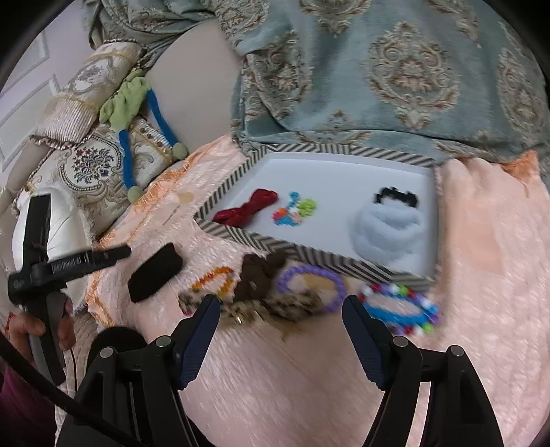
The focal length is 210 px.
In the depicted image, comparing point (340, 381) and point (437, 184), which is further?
point (437, 184)

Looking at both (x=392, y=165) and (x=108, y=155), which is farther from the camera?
(x=108, y=155)

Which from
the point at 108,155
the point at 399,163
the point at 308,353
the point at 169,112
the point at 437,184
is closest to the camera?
the point at 308,353

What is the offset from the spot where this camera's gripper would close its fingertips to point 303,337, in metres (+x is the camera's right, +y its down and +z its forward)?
(0.024, 0.050, 0.055)

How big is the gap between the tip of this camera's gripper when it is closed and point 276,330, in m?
0.083

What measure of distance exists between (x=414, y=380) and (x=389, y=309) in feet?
0.447

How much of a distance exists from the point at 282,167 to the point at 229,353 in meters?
0.333

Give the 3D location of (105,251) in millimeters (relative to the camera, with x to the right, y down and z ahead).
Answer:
(-189, 8, 176)

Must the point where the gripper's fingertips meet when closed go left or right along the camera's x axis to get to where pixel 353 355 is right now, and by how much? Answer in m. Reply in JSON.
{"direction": "right", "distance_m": 0.066}

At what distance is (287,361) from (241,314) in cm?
6.5

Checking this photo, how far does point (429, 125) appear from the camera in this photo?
29.3 centimetres

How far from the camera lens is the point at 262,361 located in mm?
178

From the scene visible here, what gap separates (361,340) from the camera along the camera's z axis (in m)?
0.083

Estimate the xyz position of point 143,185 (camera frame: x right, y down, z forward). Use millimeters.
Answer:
(-493, -218, 648)

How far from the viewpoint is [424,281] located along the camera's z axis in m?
0.153

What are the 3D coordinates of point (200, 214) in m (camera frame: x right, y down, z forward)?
(-0.121, -0.048, 0.321)

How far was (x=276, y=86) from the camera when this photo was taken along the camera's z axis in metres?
0.412

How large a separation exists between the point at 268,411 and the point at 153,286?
0.231 meters

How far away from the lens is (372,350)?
0.071m

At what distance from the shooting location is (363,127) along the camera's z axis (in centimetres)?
36.8

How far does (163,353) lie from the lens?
0.212 ft

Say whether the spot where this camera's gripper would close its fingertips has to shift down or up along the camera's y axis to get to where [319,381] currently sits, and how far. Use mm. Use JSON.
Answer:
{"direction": "down", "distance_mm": 80}

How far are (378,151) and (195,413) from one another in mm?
444

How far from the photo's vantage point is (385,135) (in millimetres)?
346

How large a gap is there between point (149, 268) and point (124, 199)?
49.7cm

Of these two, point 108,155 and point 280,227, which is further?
point 108,155

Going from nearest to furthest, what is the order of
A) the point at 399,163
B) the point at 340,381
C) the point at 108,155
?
the point at 340,381 < the point at 399,163 < the point at 108,155
